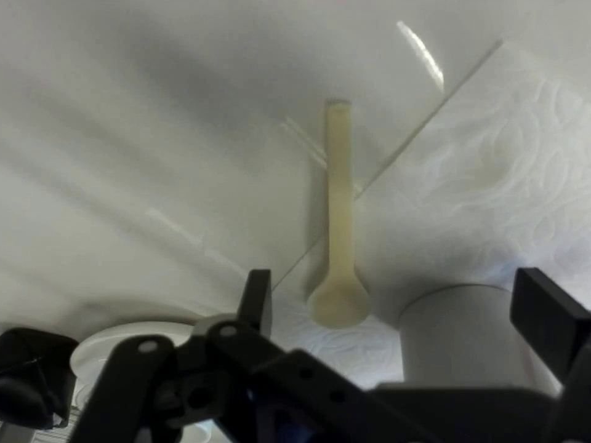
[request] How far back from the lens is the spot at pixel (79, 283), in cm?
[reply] 25.9 centimetres
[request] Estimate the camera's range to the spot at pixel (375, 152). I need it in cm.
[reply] 17.9 centimetres
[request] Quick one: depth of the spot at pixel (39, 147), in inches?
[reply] 7.4 inches
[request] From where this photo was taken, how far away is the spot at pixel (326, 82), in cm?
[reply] 15.8 centimetres
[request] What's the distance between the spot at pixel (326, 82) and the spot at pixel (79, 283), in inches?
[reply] 7.3 inches
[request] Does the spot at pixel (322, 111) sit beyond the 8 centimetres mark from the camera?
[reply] yes
